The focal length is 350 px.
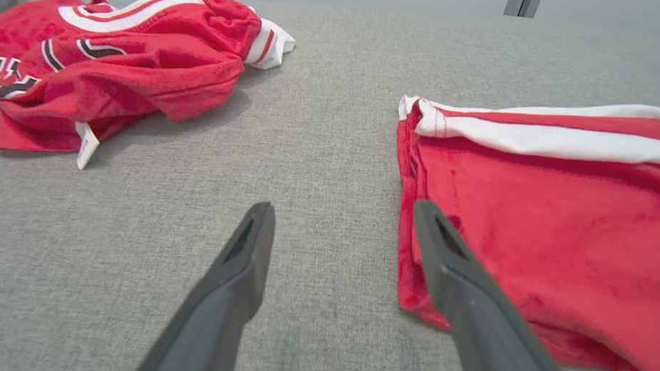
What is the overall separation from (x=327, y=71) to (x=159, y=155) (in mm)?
126

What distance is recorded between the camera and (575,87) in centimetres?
24.2

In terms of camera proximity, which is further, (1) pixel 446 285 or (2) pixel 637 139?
(2) pixel 637 139

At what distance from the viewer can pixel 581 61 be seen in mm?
265

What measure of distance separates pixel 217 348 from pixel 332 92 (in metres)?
0.195

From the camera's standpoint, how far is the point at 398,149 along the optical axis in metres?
0.200

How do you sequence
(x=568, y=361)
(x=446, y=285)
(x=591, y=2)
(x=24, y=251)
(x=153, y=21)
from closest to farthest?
(x=446, y=285) → (x=568, y=361) → (x=24, y=251) → (x=153, y=21) → (x=591, y=2)

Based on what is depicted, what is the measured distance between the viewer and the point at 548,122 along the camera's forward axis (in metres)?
0.191

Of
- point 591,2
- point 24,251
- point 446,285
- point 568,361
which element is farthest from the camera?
point 591,2

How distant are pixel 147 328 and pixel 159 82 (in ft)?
0.385

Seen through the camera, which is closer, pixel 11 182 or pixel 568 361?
pixel 568 361

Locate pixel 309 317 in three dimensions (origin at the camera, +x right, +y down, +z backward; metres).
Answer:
(-0.008, 0.054, -0.150)

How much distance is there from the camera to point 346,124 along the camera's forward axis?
21.6cm

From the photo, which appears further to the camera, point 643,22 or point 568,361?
point 643,22

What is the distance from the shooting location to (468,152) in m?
0.189

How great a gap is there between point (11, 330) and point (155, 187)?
0.082 meters

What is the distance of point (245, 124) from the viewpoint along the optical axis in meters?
0.218

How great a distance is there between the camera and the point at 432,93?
0.773ft

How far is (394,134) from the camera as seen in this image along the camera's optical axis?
210 millimetres

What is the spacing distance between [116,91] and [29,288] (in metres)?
0.100

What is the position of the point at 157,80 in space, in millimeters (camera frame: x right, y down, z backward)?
(-89, -55, -184)

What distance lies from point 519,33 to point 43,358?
38.2 cm

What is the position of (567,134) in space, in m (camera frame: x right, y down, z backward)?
(0.129, -0.028, -0.180)
